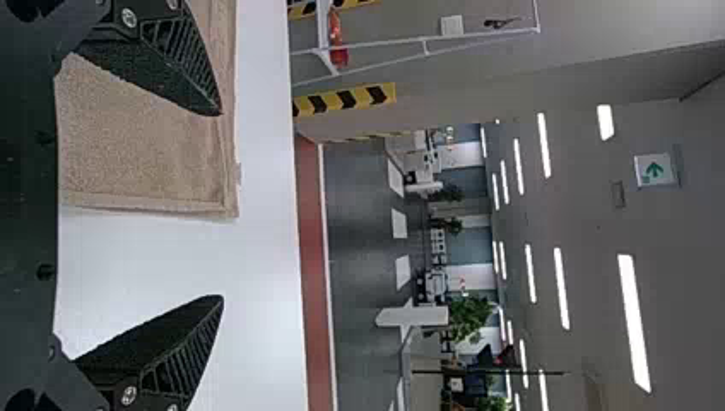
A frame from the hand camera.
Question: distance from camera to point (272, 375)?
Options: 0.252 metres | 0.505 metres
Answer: 0.505 metres

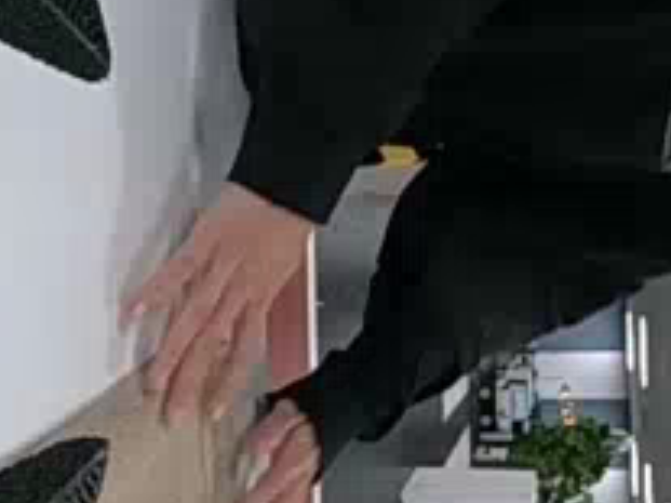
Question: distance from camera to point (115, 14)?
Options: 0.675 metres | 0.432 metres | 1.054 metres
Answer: 0.432 metres

